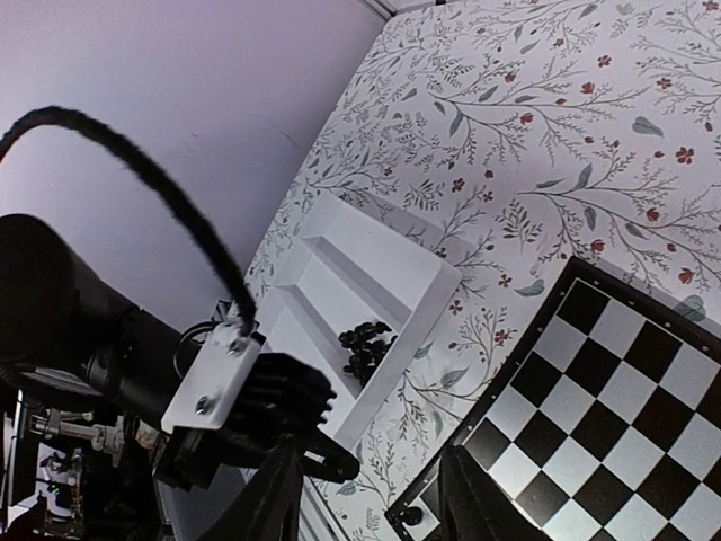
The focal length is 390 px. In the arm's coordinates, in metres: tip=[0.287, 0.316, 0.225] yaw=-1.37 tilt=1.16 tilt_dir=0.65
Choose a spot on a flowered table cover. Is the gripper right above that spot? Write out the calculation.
Flowered table cover: at (519, 134)
Going straight down, the gripper lands at: (575, 445)
Gap right in the image: about 0.021 m, ignoring height (the point only appears left of the landing spot because of the viewpoint)
Gap up in the image: about 0.294 m
Image right, in the arm's axes = (cos(yaw), sin(yaw)) = (cos(-1.37), sin(-1.37)) = (0.199, -0.980)
Image up, in the arm's axes = (-sin(yaw), cos(yaw)) = (0.980, 0.199)
Move = gap right * image right + gap up * image up = 0.021 * (0.199, -0.980) + 0.294 * (0.980, 0.199) = (0.292, 0.038) m
Target = tip + move = (0.287, 0.316) + (0.292, 0.038) = (0.579, 0.354) m
Length of the move = sqrt(0.292^2 + 0.038^2) = 0.294 m
Lined up (within 0.02 m)? 0.294 >= 0.02, so no
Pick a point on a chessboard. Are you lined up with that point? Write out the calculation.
Chessboard: at (594, 427)
Going straight down, the gripper lands at: (575, 445)
Gap right in the image: about 0.015 m
Gap up in the image: about 0.009 m
Image right, in the arm's axes = (cos(yaw), sin(yaw)) = (cos(-1.37), sin(-1.37)) = (0.199, -0.980)
Image up, in the arm's axes = (-sin(yaw), cos(yaw)) = (0.980, 0.199)
Move = gap right * image right + gap up * image up = 0.015 * (0.199, -0.980) + 0.009 * (0.980, 0.199) = (0.012, -0.013) m
Target = tip + move = (0.287, 0.316) + (0.012, -0.013) = (0.299, 0.303) m
Length of the move = sqrt(0.012^2 + (-0.013)^2) = 0.018 m
Lined up (within 0.02 m)? 0.018 < 0.02, so yes
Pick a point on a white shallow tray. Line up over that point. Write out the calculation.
White shallow tray: at (352, 273)
Going straight down, the gripper lands at: (575, 445)
Gap right in the image: about -0.231 m
Gap up in the image: about 0.237 m
Image right, in the arm's axes = (cos(yaw), sin(yaw)) = (cos(-1.37), sin(-1.37)) = (0.199, -0.980)
Image up, in the arm's axes = (-sin(yaw), cos(yaw)) = (0.980, 0.199)
Move = gap right * image right + gap up * image up = -0.231 * (0.199, -0.980) + 0.237 * (0.980, 0.199) = (0.186, 0.274) m
Target = tip + move = (0.287, 0.316) + (0.186, 0.274) = (0.473, 0.590) m
Length of the move = sqrt(0.186^2 + 0.274^2) = 0.331 m
Already lined up (within 0.02 m)? 0.331 >= 0.02, so no
